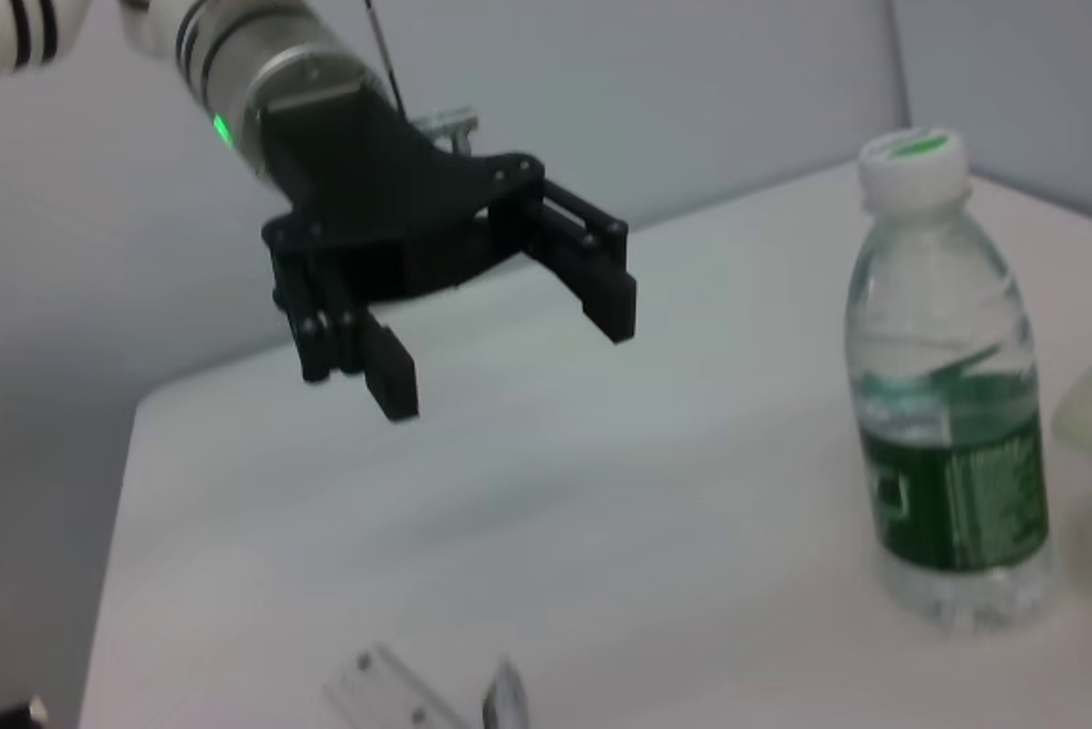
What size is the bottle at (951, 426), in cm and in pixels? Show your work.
Real span ≈ 18.0 cm
Opposite edges: (904, 132), (984, 629)
Span in pixels = sqrt((984 - 904)^2 + (629 - 132)^2) = 503 px
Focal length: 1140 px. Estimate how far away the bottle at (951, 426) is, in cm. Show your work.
Distance = focal length * real span / span in pixels = 1140 * 18.0 / 503 = 40.8 cm
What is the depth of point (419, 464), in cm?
62.3
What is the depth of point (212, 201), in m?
0.796
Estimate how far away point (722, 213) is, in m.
0.855
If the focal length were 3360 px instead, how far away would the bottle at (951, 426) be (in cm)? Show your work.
Distance = focal length * real span / span in pixels = 3360 * 18.0 / 503 = 120.2 cm
